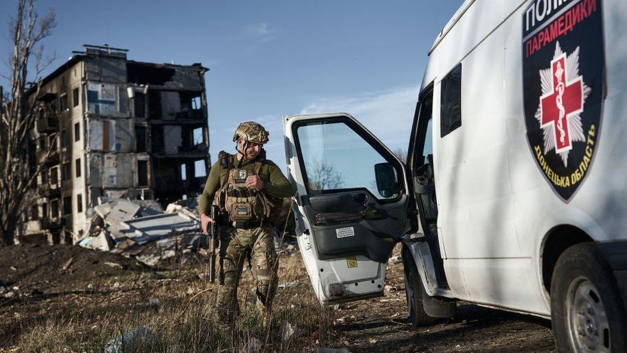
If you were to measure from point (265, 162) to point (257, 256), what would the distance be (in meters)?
0.85

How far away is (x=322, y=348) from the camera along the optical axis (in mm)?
4637

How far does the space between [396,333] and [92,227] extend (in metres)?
27.7

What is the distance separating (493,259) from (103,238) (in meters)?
25.5

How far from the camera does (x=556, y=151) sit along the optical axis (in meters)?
3.00

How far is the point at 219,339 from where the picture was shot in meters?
4.64

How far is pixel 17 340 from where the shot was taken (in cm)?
612

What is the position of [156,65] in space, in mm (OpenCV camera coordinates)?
(-11228, -7899, 45844)

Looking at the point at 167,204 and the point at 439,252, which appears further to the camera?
the point at 167,204

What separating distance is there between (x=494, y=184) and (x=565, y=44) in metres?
1.02

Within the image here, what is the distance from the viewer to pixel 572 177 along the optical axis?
2.87 metres

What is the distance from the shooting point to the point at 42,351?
4668mm

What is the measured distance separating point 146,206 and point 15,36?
436 inches

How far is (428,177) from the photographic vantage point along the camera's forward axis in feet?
18.2

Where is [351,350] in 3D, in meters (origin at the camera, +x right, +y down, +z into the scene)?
(0.29, 1.35, 5.01)

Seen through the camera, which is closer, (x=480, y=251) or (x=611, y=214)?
(x=611, y=214)

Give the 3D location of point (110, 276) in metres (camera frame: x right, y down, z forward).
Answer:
(-5.59, 2.76, 17.67)

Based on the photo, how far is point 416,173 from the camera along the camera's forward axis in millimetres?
5781

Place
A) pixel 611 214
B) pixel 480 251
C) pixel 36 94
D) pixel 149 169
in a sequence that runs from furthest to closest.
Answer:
pixel 149 169 → pixel 36 94 → pixel 480 251 → pixel 611 214

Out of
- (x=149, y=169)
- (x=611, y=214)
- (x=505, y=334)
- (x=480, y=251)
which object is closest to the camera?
(x=611, y=214)

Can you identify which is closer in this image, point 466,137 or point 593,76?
point 593,76

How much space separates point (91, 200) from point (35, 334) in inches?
1527

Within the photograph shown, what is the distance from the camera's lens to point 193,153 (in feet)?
148
